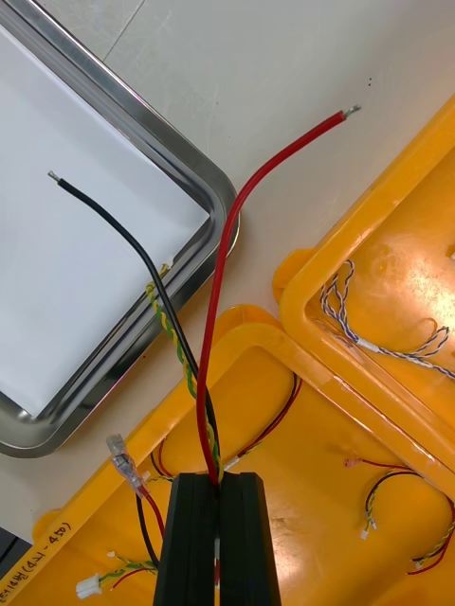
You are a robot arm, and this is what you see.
Prompt: From the camera, how far is the black lead at 122,230? Report lengths in meters. Just the number.
Response: 0.261

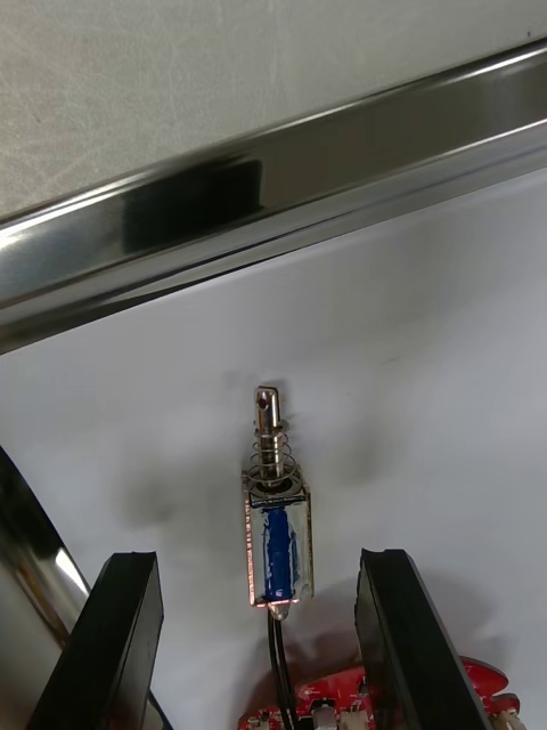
Prompt: From the camera, how far is the surface at 358,705? Report lengths in meters. Just the number.
Response: 0.127

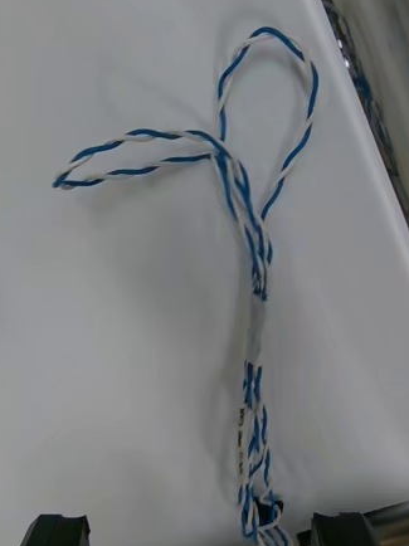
Prompt: From the camera, how far is the surface at 217,29? Report lengths in meters. Just the number.
Response: 0.113

